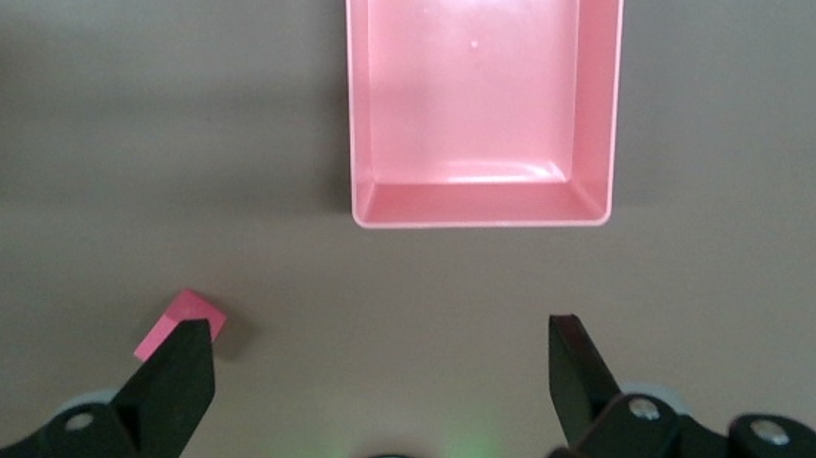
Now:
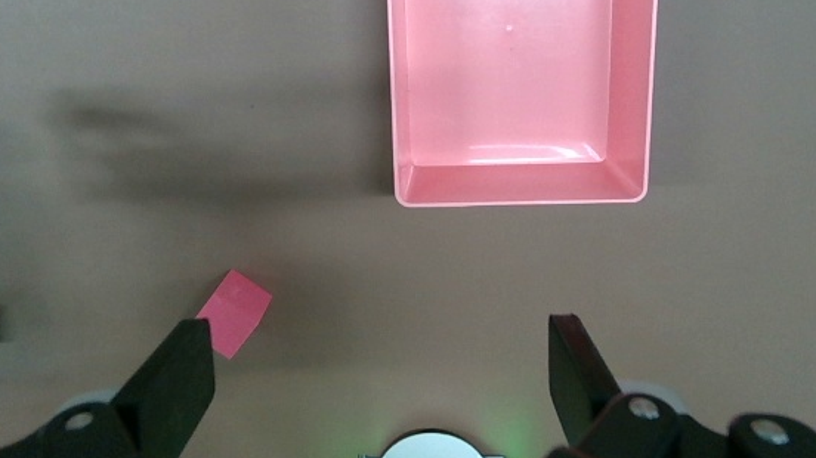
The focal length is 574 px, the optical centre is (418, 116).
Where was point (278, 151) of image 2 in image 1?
[234, 166]
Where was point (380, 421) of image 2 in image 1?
[338, 447]
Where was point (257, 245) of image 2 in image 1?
[211, 264]
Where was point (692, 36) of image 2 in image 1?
[658, 56]
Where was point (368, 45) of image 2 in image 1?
[329, 58]
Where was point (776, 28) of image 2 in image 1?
[741, 50]
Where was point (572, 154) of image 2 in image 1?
[537, 173]
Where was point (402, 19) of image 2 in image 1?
[364, 33]
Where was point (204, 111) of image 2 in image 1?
[157, 124]
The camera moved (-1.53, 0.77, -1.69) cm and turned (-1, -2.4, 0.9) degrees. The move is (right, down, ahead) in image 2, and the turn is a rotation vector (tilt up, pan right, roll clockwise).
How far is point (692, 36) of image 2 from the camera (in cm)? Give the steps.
Same point in image 1: (658, 56)
Lens distortion: small
With the camera's turn undone = (658, 56) rotated by (1, 2.4, -0.9) degrees = (686, 41)
Shift in x = 686 - 692 = -6 px, too small to triangulate
Depth by eye ≈ 60.4 cm
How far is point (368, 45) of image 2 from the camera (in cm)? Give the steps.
Same point in image 1: (329, 58)
Lens distortion: small
With the camera's turn undone = (329, 58) rotated by (1, 2.4, -0.9) degrees = (352, 49)
Shift in x = 352 - 368 = -16 px
Pixels from centre = 352 - 418 = -66 px
Depth = (focal length × move right - pixels from centre × move ahead) / shift = (574 × (-1.53) - (-66) × (-1.69)) / (-16) = (-878.22 - 111.54) / (-16) = -989.76 / (-16) = 61.9 cm
